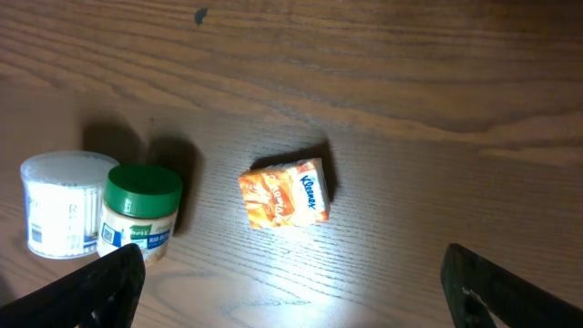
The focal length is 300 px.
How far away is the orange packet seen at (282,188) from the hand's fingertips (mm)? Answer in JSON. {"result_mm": 155}
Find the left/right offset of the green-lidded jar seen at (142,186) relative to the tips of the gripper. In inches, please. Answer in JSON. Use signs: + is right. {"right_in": -5.1}
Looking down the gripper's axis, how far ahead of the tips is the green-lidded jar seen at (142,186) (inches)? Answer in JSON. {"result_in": 6.1}
